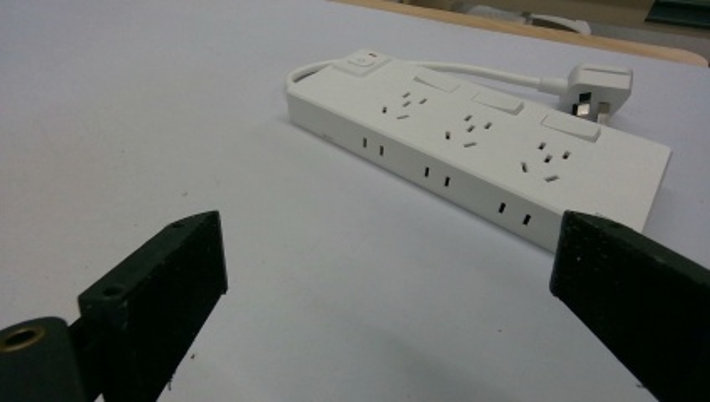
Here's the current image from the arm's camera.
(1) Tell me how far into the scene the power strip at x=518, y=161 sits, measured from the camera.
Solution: 18.6 cm from the camera.
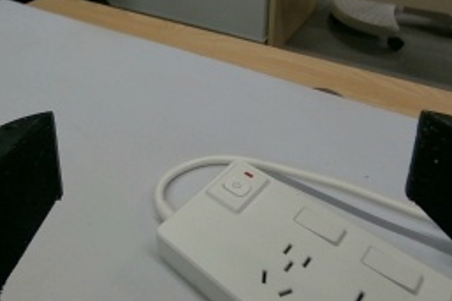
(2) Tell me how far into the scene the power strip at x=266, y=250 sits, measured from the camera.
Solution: 22.4 cm from the camera.
